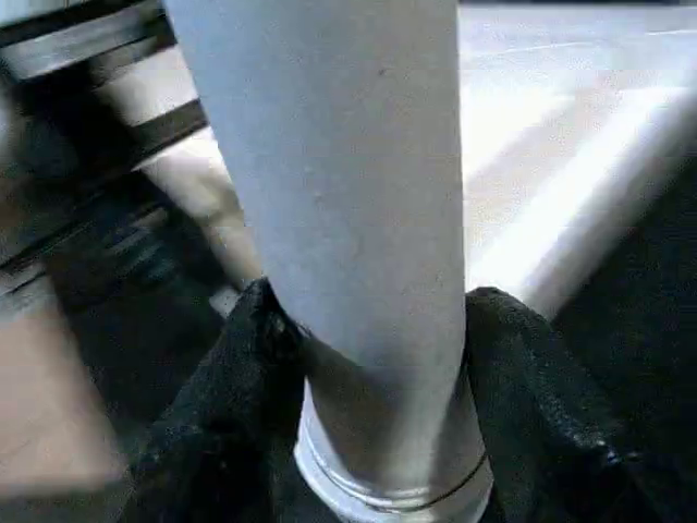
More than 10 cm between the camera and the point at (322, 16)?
no

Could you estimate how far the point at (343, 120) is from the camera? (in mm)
Maybe 56 mm.

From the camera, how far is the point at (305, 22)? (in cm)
Estimated at 5.0 cm.

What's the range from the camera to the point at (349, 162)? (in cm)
About 5.9 cm from the camera.

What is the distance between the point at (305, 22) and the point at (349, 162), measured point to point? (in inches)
~0.7 in

